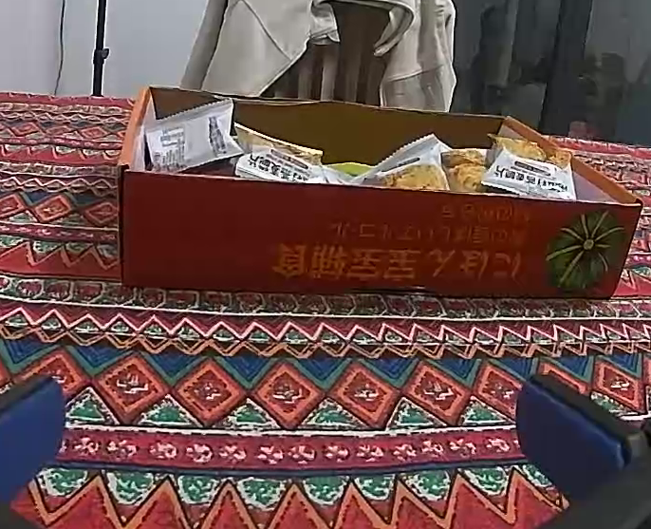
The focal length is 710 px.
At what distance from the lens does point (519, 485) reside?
280mm

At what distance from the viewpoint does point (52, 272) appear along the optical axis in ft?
1.286

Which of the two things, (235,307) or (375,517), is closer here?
(375,517)

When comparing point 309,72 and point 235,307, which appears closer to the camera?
point 235,307

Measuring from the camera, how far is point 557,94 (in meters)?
2.359

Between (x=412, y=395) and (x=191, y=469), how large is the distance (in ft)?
0.382

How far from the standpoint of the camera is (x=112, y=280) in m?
0.394

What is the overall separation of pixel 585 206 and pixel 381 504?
0.245m

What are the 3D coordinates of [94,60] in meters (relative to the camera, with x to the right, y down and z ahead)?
(-0.638, -0.559, 1.834)

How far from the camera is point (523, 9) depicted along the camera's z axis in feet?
7.677

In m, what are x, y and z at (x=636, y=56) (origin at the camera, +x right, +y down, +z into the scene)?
(1.170, -0.753, 2.391)

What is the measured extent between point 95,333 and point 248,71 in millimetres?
1131

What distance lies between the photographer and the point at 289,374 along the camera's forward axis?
0.336 meters

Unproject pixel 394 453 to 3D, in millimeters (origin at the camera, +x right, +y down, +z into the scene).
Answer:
(29, 80, 293)

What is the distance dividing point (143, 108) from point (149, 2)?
1513 millimetres

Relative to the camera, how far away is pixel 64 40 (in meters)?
1.775

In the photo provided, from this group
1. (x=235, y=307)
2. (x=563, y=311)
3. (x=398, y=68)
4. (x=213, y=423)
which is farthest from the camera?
(x=398, y=68)

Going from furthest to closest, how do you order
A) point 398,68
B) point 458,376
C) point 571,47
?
point 571,47
point 398,68
point 458,376

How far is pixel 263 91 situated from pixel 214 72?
10.6 cm

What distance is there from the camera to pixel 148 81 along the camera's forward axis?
6.292 ft

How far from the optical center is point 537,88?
2420mm

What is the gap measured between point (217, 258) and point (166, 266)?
1.14 inches

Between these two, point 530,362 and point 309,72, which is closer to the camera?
point 530,362
